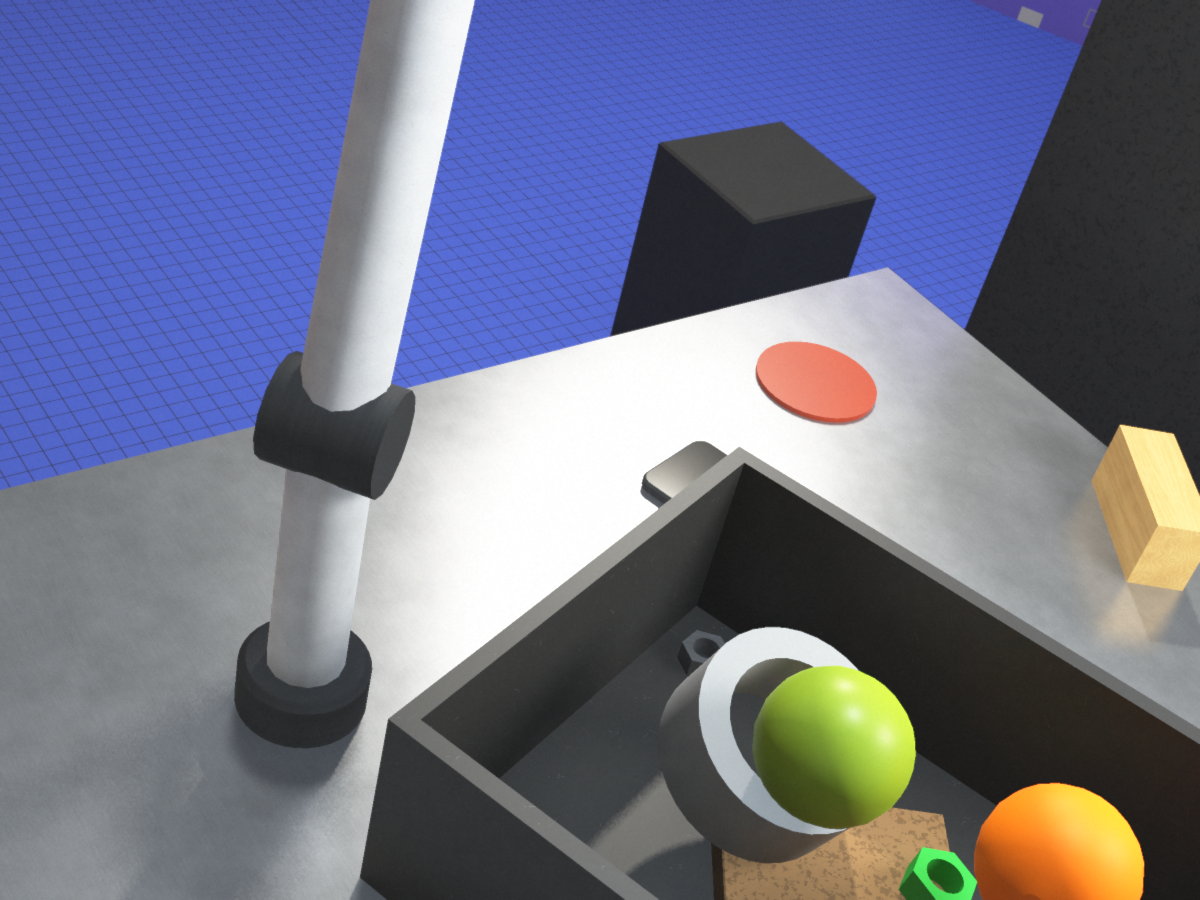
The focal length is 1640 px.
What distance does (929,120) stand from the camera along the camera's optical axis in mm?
3504

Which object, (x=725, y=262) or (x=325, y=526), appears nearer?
(x=325, y=526)

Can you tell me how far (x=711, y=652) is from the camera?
38.51 inches

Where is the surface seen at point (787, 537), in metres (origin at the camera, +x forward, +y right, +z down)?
(0.945, 0.108, 0.050)

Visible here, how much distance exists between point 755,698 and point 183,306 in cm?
172.1

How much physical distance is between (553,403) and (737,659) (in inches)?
13.98

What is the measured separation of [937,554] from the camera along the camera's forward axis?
3.620 ft

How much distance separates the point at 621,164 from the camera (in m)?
3.089

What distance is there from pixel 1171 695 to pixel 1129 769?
0.191 metres

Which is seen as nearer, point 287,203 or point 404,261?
point 404,261

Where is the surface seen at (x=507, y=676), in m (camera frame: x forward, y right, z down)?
(0.809, -0.046, 0.112)

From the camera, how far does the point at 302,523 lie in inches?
31.08

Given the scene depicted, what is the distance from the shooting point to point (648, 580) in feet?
2.988

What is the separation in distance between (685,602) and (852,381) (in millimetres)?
315

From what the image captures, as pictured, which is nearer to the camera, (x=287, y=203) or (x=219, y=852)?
(x=219, y=852)

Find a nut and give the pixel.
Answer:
[939, 873]

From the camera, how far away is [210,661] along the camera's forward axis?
90.6 cm

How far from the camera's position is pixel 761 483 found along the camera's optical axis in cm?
94.0
